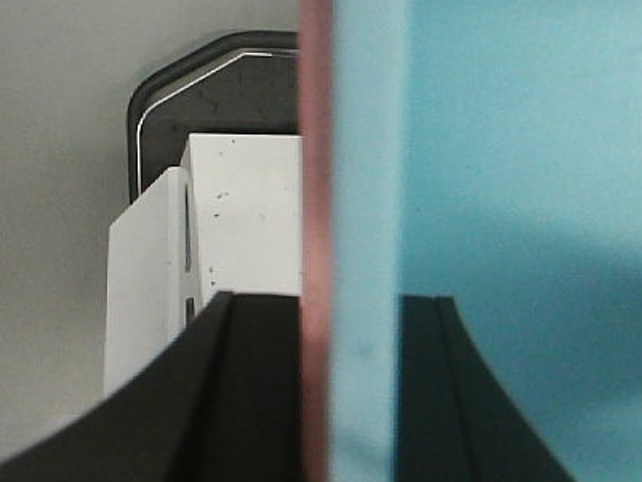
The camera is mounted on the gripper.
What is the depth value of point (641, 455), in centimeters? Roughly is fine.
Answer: 20 cm
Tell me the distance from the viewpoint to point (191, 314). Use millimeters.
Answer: 917 mm
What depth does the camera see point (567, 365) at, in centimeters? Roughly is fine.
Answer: 19 cm
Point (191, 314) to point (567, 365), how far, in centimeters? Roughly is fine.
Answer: 76 cm
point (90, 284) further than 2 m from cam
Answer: No
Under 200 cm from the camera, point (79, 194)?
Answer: Yes
